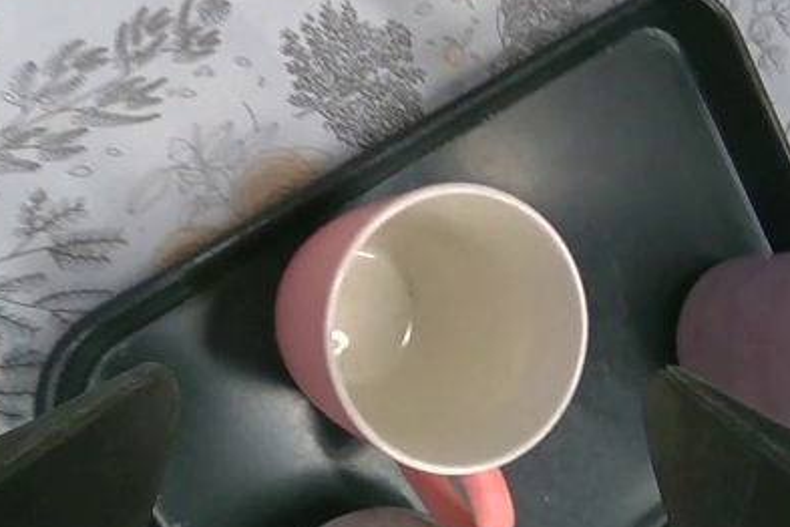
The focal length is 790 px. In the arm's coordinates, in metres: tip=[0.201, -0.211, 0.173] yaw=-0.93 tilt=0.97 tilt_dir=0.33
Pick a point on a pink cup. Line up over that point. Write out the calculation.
Pink cup: pixel (433, 306)
Going straight down, the gripper lands at: (303, 353)
Error right in the picture ≈ 0.070 m
Error up in the picture ≈ 0.012 m
Picture right, in the arm's axes = (cos(yaw), sin(yaw)) = (cos(-0.93), sin(-0.93)) = (0.598, -0.802)
Picture up, in the arm's axes = (-sin(yaw), cos(yaw)) = (0.802, 0.598)
Move = error right · picture right + error up · picture up = 0.070 · (0.598, -0.802) + 0.012 · (0.802, 0.598) = (0.051, -0.049) m
Target = tip + move = (0.201, -0.211) + (0.051, -0.049) = (0.252, -0.260) m
Distance to move = √(0.051² + (-0.049)²) = 0.071 m
Lined up before moving (within 0.02 m)? 0.071 ≥ 0.02, so no
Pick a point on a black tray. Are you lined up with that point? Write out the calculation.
Black tray: pixel (634, 131)
Going straight down, the gripper lands at: (303, 353)
Error right in the picture ≈ 0.183 m
Error up in the picture ≈ 0.094 m
Picture right, in the arm's axes = (cos(yaw), sin(yaw)) = (cos(-0.93), sin(-0.93)) = (0.598, -0.802)
Picture up, in the arm's axes = (-sin(yaw), cos(yaw)) = (0.802, 0.598)
Move = error right · picture right + error up · picture up = 0.183 · (0.598, -0.802) + 0.094 · (0.802, 0.598) = (0.185, -0.091) m
Target = tip + move = (0.201, -0.211) + (0.185, -0.091) = (0.386, -0.302) m
Distance to move = √(0.185² + (-0.091)²) = 0.206 m
Lined up (within 0.02 m)? 0.206 ≥ 0.02, so no
